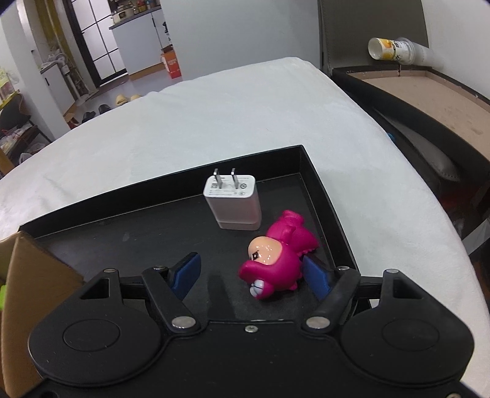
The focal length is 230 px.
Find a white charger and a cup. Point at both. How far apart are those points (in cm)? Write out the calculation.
White charger: pixel (233, 202), depth ~ 15.9 cm
Cup: pixel (395, 50), depth ~ 38.3 cm
Difference in the image plane ~ 52.2 cm
Depth difference = 38.3 - 15.9 = 22.4 cm
Total distance = sqrt(difference in the image plane**2 + depth difference**2) = sqrt(52.2**2 + 22.4**2) = 56.8 cm
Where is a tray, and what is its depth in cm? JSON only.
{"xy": [129, 236], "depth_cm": 19.8}
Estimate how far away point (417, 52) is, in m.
0.378
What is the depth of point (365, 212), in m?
0.176
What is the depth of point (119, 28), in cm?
153.2
